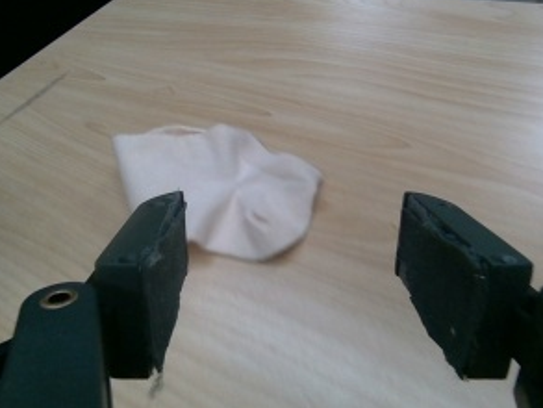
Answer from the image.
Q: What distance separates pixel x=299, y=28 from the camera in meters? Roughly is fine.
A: 0.36 m
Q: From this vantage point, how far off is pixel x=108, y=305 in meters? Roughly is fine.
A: 0.07 m
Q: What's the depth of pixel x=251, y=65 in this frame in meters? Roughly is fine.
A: 0.33 m
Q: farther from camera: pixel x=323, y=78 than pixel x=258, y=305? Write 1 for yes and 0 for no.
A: 1
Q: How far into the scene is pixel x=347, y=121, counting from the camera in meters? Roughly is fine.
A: 0.27 m
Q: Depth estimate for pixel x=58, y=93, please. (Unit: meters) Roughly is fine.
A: 0.36 m
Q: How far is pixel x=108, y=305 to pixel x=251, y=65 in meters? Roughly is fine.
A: 0.30 m
